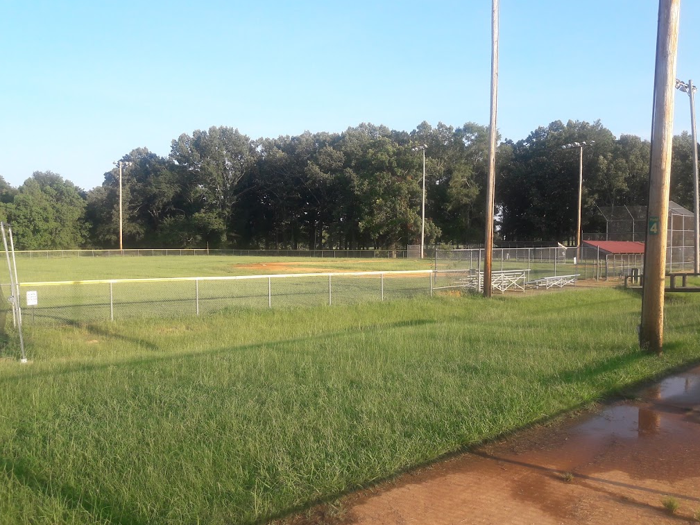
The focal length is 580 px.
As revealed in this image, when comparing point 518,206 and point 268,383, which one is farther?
point 518,206

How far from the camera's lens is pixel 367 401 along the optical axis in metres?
6.53

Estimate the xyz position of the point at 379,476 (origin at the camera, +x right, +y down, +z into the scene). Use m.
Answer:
(0.24, 1.73, 4.73)

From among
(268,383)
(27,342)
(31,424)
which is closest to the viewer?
(31,424)

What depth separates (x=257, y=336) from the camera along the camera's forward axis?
13.5m

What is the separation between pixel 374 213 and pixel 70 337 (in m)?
58.7

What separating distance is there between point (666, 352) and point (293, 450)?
25.3 ft

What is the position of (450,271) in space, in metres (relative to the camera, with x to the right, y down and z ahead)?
(4.54, 0.41, 26.38)

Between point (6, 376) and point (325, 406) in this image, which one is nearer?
point (325, 406)

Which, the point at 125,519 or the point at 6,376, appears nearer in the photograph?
the point at 125,519

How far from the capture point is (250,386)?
7391 mm

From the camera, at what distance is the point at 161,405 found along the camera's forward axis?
6.51m

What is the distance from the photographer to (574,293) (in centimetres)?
2351

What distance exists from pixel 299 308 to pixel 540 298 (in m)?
9.44

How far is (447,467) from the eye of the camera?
5.04 meters

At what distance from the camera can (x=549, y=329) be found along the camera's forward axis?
1234cm

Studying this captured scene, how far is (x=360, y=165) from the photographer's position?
2984 inches

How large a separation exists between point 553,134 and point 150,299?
205 ft

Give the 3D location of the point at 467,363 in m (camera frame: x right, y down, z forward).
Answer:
(1.75, 1.50, 8.67)

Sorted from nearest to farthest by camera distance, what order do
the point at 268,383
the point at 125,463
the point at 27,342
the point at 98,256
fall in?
the point at 125,463 → the point at 268,383 → the point at 27,342 → the point at 98,256

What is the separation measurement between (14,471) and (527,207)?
7552cm

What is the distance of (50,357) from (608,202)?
222 ft

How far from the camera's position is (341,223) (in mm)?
78996
